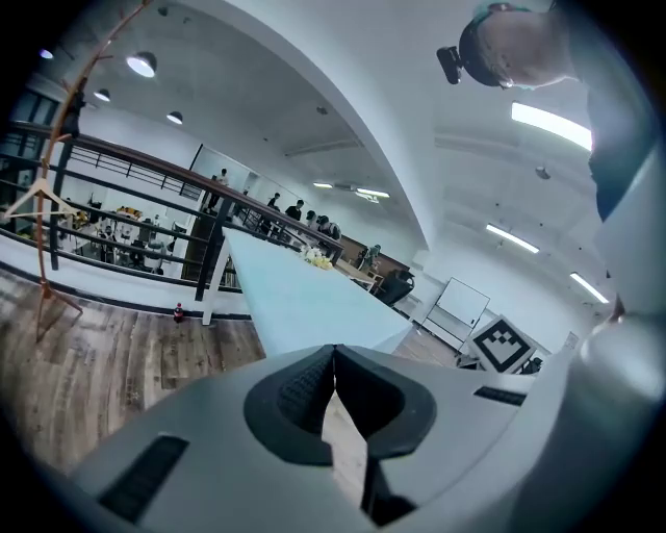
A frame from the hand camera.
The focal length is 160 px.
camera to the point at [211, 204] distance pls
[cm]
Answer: 475.4 cm
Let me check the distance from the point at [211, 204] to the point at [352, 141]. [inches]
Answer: 209.4 in
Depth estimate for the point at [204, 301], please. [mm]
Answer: 1036 mm
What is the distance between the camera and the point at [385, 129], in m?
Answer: 1.313 m
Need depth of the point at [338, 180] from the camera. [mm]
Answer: 5245 mm
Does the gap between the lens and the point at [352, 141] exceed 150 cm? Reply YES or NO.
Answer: YES
